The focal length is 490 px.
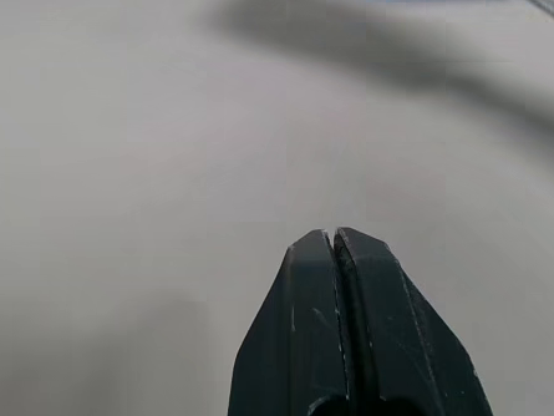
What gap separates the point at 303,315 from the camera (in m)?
0.067

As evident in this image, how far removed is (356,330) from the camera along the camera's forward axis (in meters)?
0.066

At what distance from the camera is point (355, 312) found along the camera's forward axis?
0.224 ft

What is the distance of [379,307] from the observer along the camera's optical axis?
0.068m

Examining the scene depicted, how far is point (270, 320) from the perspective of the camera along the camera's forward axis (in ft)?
0.225

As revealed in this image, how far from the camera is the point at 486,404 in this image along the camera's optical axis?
0.060 meters

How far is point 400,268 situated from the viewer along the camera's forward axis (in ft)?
0.249

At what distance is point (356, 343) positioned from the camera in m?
0.065

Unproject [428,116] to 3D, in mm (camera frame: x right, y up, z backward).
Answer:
(88, 53, -282)

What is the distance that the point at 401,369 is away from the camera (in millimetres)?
61
